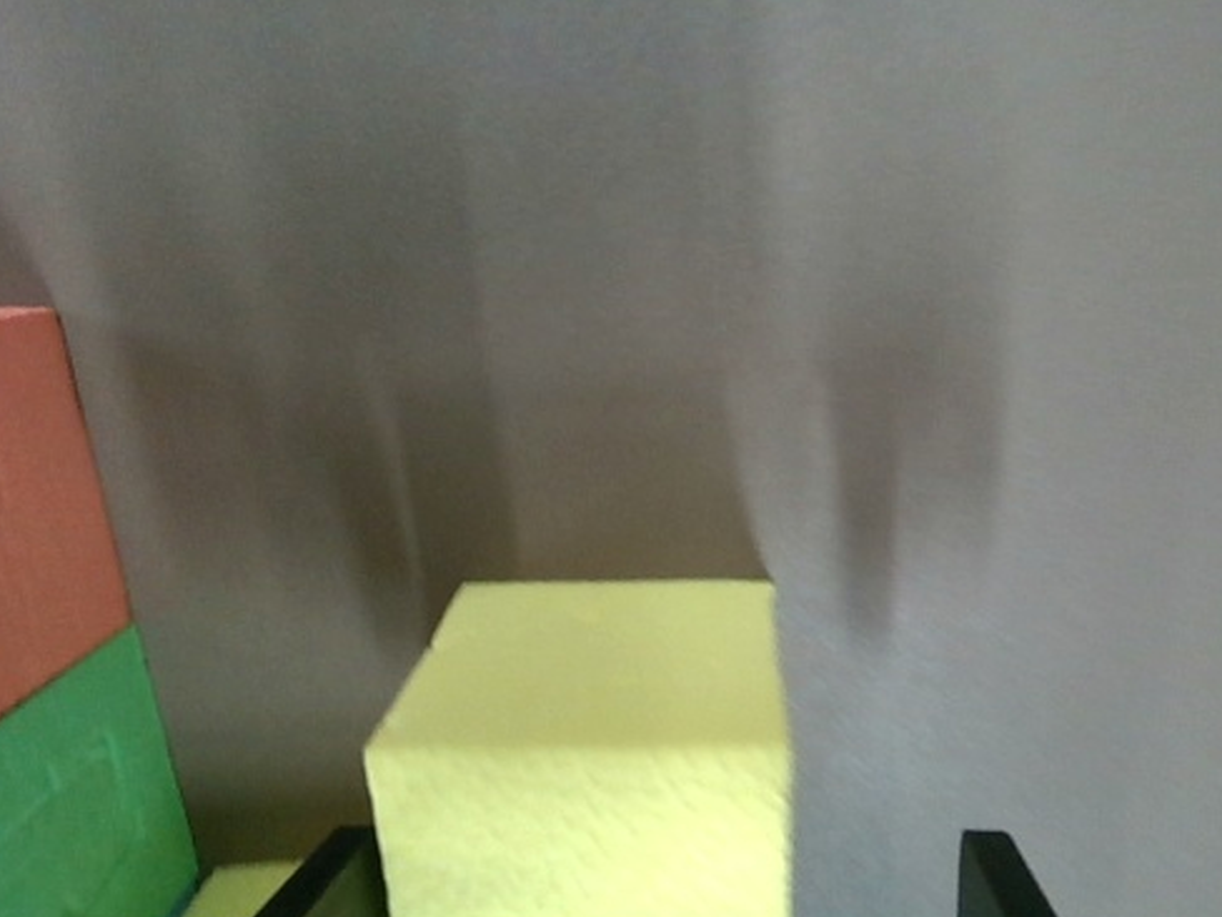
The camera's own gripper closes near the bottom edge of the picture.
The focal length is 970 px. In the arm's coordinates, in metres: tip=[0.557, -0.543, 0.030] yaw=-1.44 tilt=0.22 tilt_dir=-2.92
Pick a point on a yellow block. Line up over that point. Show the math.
Yellow block: at (589, 835)
Spot straight below the gripper: (673, 886)
Error right in the picture ≈ -0.009 m
Error up in the picture ≈ 0.027 m
Picture right, in the arm's axes = (cos(yaw), sin(yaw)) = (cos(-1.44), sin(-1.44)) = (0.130, -0.991)
Picture up, in the arm's axes = (-sin(yaw), cos(yaw)) = (0.991, 0.130)
Move = error right × picture right + error up × picture up = -0.009 × (0.130, -0.991) + 0.027 × (0.991, 0.130) = (0.026, 0.012) m
New position = tip + move = (0.557, -0.543) + (0.026, 0.012) = (0.583, -0.531) m
Distance to move = √(0.026² + 0.012²) = 0.029 m
Already lined up (within 0.02 m)? 0.029 ≥ 0.02, so no
